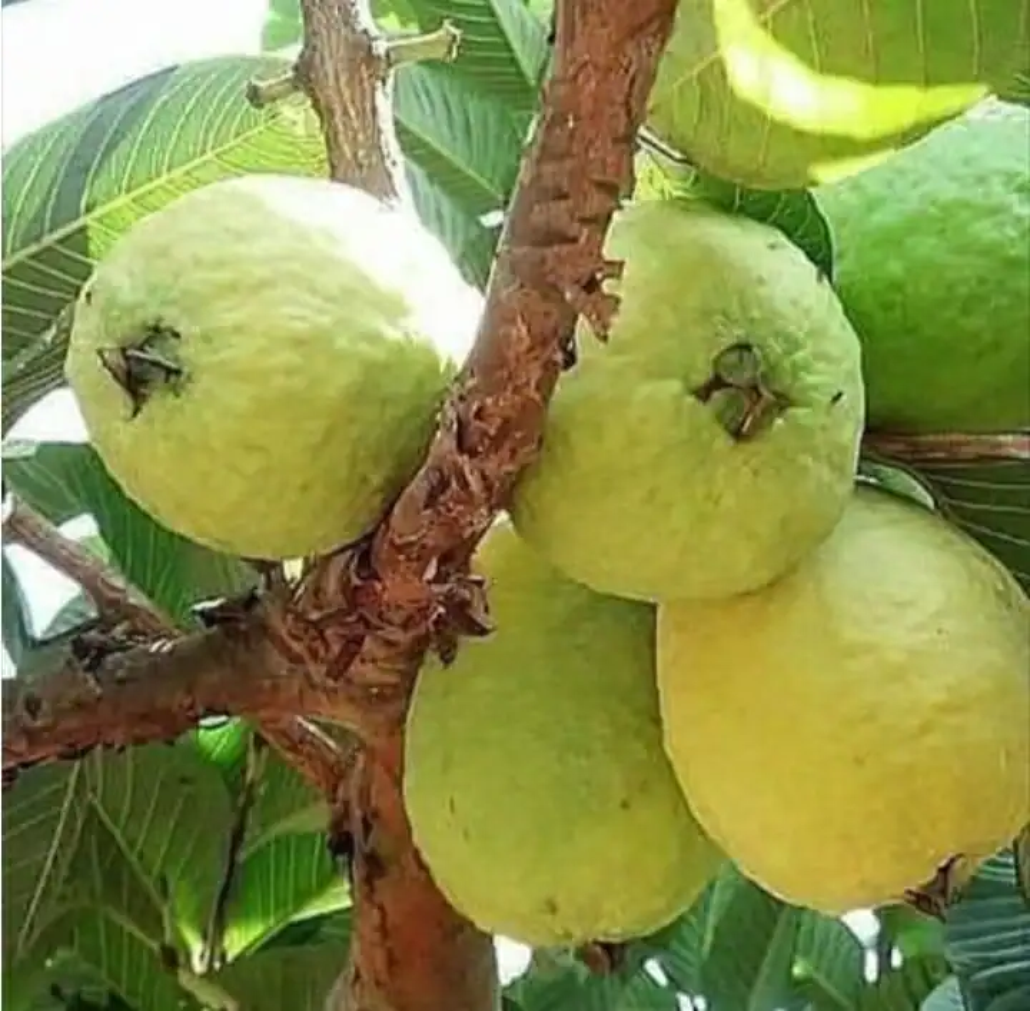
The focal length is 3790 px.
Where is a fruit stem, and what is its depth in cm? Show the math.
Pixel: (422, 46)
Edges: (385, 53), (459, 39)
Span in pixels = √((459 − 385)² + (53 − 39)²) = 75 px
Real span ≈ 1.7 cm
Depth = focal length × real span ÷ span in pixels = 3790 × 1.7 ÷ 75 = 85.9 cm
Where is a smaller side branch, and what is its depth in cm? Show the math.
Pixel: (949, 448)
Edges: (863, 446), (1029, 448)
Span in pixels = √((1029 − 863)² + (448 − 446)²) = 166 px
Real span ≈ 3.5 cm
Depth = focal length × real span ÷ span in pixels = 3790 × 3.5 ÷ 166 = 79.9 cm
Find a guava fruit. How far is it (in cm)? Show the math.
Pixel: (856, 709)
Edges: (750, 875), (964, 535)
Span in pixels = √((964 − 750)² + (875 − 535)²) = 402 px
Real span ≈ 7.8 cm
Depth = focal length × real span ÷ span in pixels = 3790 × 7.8 ÷ 402 = 73.5 cm
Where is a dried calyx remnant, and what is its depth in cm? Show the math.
Pixel: (741, 392)
Edges: (726, 348), (757, 434)
Span in pixels = √((757 − 726)² + (434 − 348)²) = 91 px
Real span ≈ 1.7 cm
Depth = focal length × real span ÷ span in pixels = 3790 × 1.7 ÷ 91 = 70.8 cm
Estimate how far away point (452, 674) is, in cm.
78.3
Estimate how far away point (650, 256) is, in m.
0.72
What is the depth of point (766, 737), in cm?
73.5
